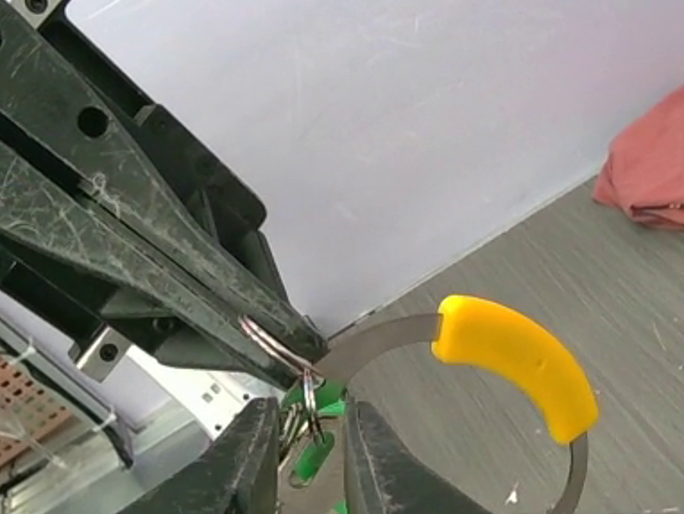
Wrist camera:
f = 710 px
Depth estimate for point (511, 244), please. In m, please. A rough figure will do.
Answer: Roughly 0.84 meters.
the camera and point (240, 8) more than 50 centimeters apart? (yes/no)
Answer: Yes.
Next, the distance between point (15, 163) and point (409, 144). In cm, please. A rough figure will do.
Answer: About 69 centimeters.
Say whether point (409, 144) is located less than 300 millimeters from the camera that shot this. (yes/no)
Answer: No.
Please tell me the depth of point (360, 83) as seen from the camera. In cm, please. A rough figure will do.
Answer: Looks like 79 centimeters.
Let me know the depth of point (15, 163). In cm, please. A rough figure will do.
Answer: It's roughly 17 centimeters from the lens.
